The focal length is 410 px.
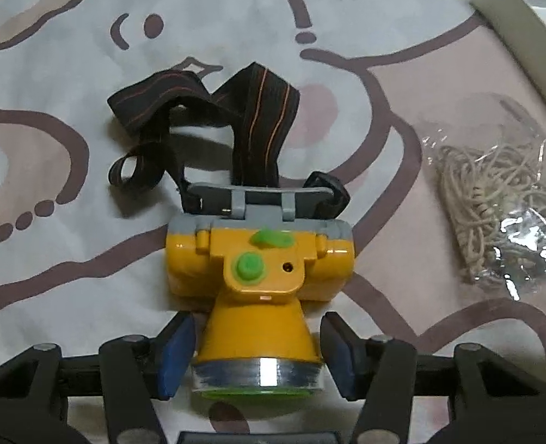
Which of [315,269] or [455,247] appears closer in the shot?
[315,269]

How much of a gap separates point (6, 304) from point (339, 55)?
9.74 inches

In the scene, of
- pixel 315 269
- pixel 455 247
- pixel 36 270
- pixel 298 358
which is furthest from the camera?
pixel 455 247

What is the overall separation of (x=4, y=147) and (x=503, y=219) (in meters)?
0.291

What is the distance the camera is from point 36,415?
0.195ft

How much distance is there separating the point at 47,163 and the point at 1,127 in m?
0.052

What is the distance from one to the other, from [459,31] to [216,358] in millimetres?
306

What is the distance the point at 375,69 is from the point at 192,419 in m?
0.229

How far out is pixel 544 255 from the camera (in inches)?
7.54

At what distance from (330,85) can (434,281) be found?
13.2cm

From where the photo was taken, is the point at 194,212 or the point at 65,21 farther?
the point at 65,21

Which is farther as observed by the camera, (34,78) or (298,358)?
(34,78)

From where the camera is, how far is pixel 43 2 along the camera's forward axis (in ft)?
0.858

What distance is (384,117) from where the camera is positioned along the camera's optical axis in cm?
23.1

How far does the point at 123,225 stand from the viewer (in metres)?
0.189

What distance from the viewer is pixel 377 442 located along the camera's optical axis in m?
0.060

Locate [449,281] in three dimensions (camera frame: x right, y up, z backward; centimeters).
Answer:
(8.8, -2.9, -18.9)

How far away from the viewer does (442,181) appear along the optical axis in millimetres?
213

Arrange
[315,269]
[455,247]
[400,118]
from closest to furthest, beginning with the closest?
1. [315,269]
2. [455,247]
3. [400,118]

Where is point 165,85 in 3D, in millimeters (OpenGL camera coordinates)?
(-53, 68, -190)

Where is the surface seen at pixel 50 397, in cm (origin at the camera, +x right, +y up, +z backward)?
(-4.6, -3.6, -7.0)

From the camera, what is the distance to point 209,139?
216 mm

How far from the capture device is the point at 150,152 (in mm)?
175
